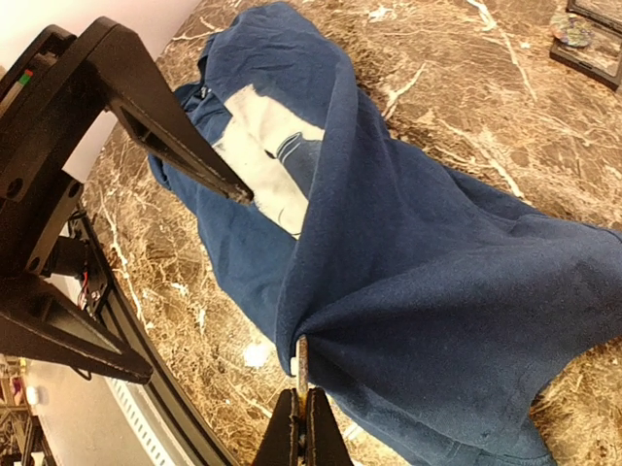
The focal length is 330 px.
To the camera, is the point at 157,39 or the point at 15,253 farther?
the point at 157,39

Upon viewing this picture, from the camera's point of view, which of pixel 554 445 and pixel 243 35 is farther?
pixel 243 35

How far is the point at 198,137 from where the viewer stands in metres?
0.106

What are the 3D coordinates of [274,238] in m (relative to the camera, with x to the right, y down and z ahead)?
(-0.023, 0.004, 0.283)

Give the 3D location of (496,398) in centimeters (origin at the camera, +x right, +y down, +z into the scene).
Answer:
(11.2, 9.5, 15.4)

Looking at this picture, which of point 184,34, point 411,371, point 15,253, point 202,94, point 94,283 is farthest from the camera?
point 184,34

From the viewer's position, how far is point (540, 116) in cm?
20.8

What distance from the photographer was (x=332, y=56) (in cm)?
27.9

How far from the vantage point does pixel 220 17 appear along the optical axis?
45.0cm

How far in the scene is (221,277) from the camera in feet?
0.978

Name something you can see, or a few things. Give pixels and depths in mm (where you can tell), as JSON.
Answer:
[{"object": "small round brooch", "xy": [301, 367], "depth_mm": 96}, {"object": "small black case", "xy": [591, 40]}, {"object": "shirt", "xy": [408, 252]}]

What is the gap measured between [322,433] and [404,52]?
319mm

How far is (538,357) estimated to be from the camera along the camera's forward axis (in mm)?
158

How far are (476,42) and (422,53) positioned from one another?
0.180 feet

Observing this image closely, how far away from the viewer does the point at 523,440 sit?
0.150 m

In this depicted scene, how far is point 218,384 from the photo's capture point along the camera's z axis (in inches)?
11.79

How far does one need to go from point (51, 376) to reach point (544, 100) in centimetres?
85.9

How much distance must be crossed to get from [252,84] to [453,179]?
0.204m
